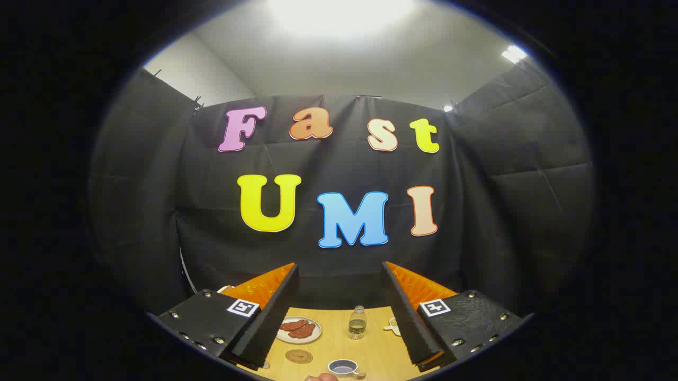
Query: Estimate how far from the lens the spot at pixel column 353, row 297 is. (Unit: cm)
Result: Estimated at 71.6 centimetres.
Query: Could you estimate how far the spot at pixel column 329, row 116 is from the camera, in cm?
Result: Roughly 81.2 centimetres.
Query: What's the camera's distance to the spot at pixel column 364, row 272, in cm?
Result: I'd estimate 74.1 centimetres.
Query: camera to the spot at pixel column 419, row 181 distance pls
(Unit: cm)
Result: 81.8 centimetres.
